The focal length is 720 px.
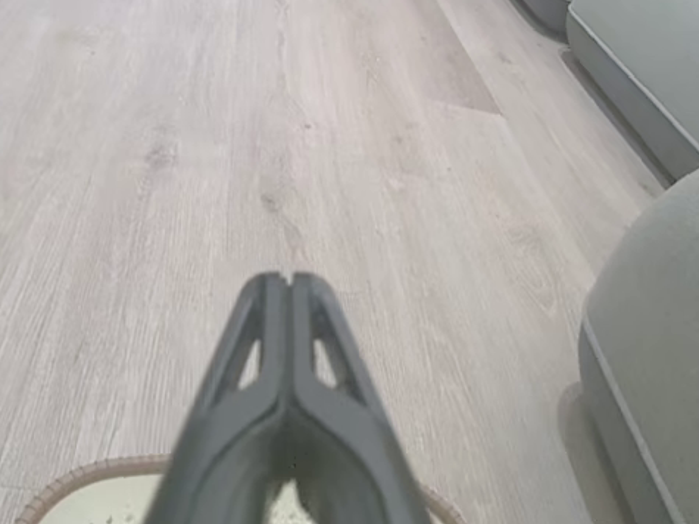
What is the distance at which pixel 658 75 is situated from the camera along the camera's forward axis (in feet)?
4.653

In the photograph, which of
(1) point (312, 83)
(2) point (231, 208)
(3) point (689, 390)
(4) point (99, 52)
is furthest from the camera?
(1) point (312, 83)

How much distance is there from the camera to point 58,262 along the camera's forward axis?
0.781 meters

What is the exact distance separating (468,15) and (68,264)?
1.437 m

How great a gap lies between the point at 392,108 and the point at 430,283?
19.10 inches

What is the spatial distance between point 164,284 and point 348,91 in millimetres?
657

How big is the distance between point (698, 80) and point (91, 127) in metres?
1.049

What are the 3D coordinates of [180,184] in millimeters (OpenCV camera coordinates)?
(-231, -105, 958)

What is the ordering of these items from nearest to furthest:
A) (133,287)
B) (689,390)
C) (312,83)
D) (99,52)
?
(689,390) < (133,287) < (99,52) < (312,83)

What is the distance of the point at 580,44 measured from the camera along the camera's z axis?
1727 mm

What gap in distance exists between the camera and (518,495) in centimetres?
73.3

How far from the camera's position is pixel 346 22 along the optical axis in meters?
1.596

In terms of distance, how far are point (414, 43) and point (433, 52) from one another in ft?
0.164

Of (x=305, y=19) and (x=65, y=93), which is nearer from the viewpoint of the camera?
(x=65, y=93)

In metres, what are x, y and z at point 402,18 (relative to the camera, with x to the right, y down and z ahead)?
(0.126, -0.597, 1.732)

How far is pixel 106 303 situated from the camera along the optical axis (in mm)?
759

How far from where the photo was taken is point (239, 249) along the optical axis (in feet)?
2.910

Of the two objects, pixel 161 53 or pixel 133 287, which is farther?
pixel 161 53

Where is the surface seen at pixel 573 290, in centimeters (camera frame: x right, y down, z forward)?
(31.0, 3.8, 103.4)

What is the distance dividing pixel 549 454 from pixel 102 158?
2.168 feet

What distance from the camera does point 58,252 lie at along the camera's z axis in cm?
79.1

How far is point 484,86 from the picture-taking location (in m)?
1.541
